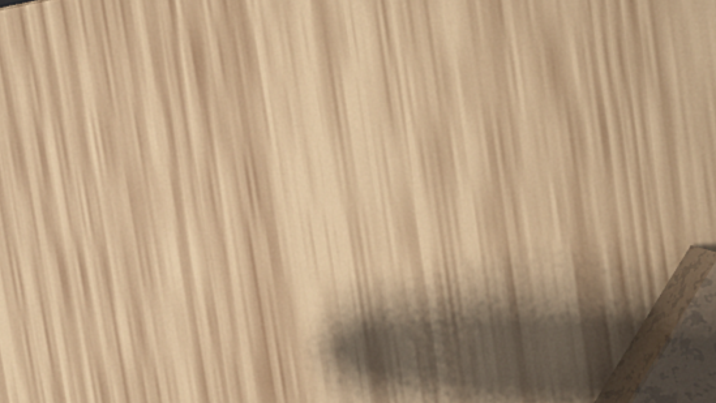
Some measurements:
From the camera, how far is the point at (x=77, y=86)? Looks like 23.4 centimeters.
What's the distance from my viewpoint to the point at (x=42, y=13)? Around 23.4 centimeters.
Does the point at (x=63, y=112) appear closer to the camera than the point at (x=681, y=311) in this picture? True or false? False
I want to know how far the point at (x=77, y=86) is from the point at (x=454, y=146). Somewhere around 16.1 centimeters.
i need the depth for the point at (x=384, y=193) 22.5 centimeters or so.
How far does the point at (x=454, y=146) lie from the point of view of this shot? 22.2 centimeters or so.
